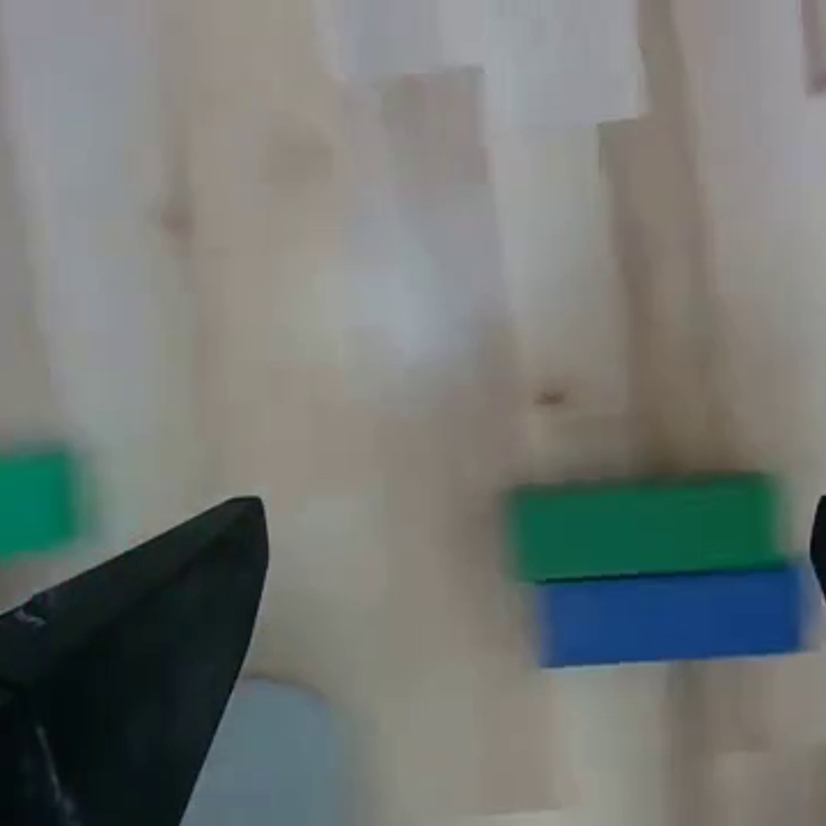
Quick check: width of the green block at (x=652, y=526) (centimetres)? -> 2.4 cm.
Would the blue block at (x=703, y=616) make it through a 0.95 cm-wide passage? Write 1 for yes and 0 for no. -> 0
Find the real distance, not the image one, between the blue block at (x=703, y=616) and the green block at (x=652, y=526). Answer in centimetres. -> 2.8 cm.
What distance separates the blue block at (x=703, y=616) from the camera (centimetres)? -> 19.8 cm.
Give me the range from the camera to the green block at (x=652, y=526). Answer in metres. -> 0.198 m.
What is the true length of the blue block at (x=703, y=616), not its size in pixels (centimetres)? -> 6.9 cm.
